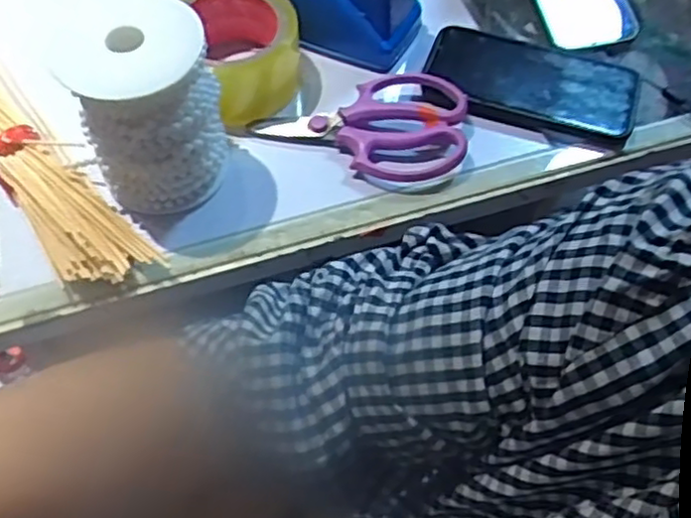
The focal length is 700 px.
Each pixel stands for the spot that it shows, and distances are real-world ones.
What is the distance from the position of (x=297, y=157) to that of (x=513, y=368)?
1.009 feet

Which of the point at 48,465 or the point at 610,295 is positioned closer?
the point at 610,295

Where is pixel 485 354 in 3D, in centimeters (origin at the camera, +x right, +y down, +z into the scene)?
(5.2, 3.5, 25.9)

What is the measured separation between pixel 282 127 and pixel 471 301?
30.4cm

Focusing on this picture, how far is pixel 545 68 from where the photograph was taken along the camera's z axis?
0.546 m

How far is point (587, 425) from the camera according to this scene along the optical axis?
9.34 inches

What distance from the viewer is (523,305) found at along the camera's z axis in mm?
253

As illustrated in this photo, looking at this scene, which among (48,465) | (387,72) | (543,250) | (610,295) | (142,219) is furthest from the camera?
(387,72)

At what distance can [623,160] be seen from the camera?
52.6 cm

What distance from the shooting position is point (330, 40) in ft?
1.852

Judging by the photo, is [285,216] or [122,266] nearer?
[122,266]

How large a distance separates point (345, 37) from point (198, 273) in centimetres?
22.7

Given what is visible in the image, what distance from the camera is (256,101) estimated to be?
1.743 feet

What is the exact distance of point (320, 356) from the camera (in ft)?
0.917

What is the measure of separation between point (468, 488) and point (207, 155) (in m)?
0.291

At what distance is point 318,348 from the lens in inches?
11.04

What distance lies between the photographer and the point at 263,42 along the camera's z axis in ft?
1.906

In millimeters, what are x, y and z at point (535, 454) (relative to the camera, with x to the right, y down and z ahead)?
(69, 71, 255)

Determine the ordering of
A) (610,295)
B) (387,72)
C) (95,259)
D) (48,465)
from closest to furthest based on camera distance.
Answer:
(610,295)
(48,465)
(95,259)
(387,72)

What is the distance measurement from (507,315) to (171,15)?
31.5 cm

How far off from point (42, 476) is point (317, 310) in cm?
13.6

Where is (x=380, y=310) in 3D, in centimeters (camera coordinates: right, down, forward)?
(1.4, 2.0, 27.6)
